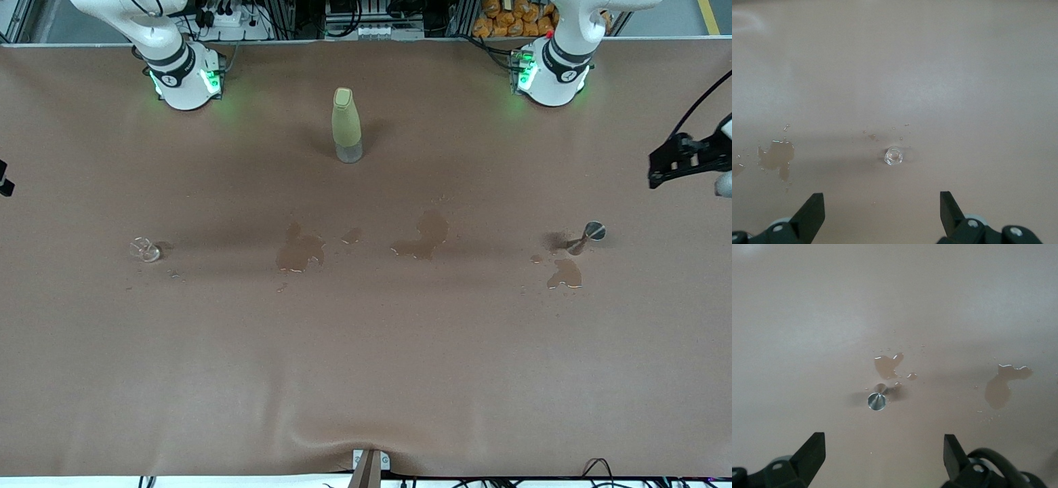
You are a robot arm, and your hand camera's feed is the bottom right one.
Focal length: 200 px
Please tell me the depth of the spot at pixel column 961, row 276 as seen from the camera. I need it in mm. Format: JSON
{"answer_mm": 573}
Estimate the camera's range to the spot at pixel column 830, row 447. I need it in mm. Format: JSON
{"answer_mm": 663}
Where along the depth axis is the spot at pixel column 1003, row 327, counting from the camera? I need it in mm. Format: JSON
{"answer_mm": 590}
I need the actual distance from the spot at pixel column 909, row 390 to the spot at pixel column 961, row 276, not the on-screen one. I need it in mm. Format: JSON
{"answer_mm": 365}
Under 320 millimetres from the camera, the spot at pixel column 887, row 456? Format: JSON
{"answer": false}
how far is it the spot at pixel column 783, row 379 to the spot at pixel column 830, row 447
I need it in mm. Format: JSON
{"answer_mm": 267}
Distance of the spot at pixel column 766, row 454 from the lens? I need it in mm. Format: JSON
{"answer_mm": 674}
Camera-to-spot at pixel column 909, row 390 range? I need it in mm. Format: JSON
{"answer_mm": 627}
